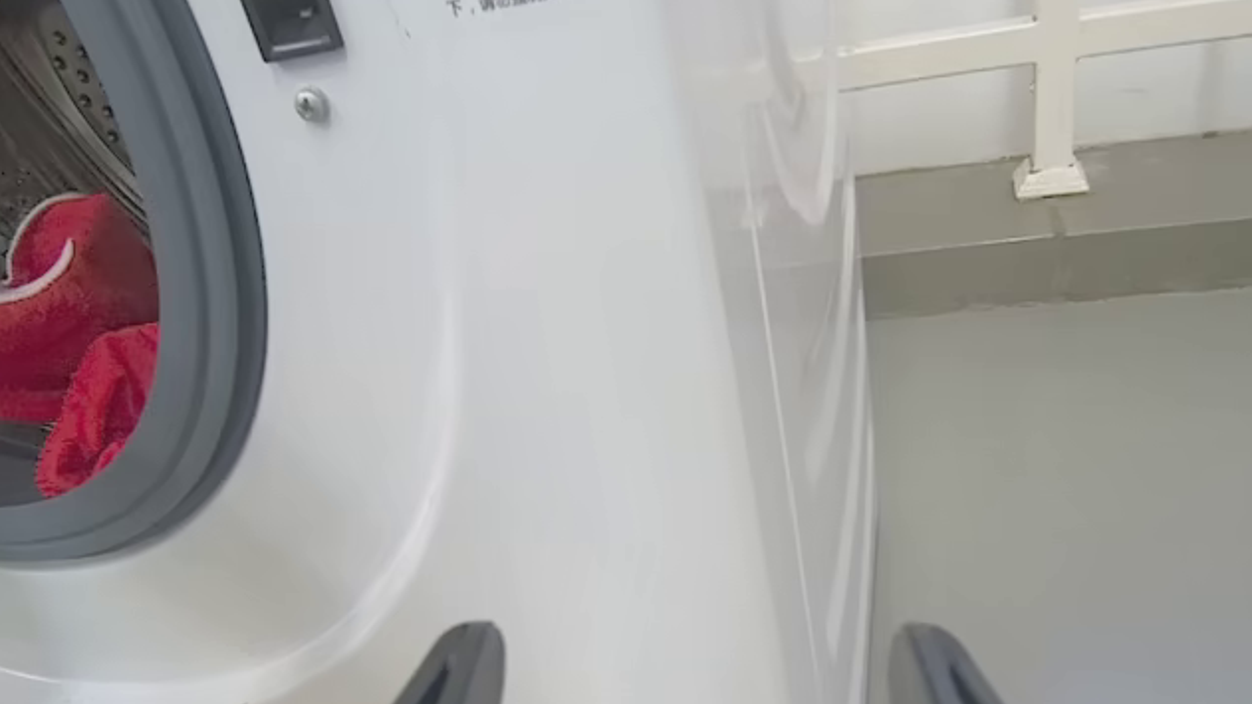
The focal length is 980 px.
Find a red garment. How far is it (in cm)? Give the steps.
Position in the image: (114, 379)
Endpoints: (66, 491), (135, 328)
Span in pixels = √((135 - 66)² + (491 - 328)²) = 177 px
Physical span ≈ 6.4 cm
Depth = focal length · physical span / span in pixels = 980 · 6.4 / 177 = 35.4 cm
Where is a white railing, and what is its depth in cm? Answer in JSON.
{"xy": [1135, 26], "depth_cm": 82.6}
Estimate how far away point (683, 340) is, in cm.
23.2
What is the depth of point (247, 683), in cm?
36.8
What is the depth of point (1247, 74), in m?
0.93
